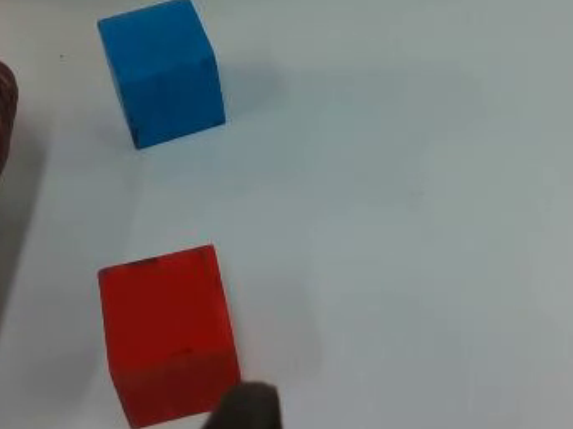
Measure how far pixel (475, 204) and pixel (344, 383) are from each other. Report lengths in meters. No need to be exact. Reply in plain English.
Roughly 0.11 m in a straight line.
What distance is the blue cube at (159, 70) from the camera at? Report lengths in meters. No need to be exact. Reply in plain English.
0.48 m, roughly.
Would you say the red cube at (171, 331) lies more than 0.2 m from where the camera is?
yes
Let me know the depth of pixel (443, 334). Report lengths in meters. No need to be exact. Reply in plain English.
It's roughly 0.44 m from the lens.
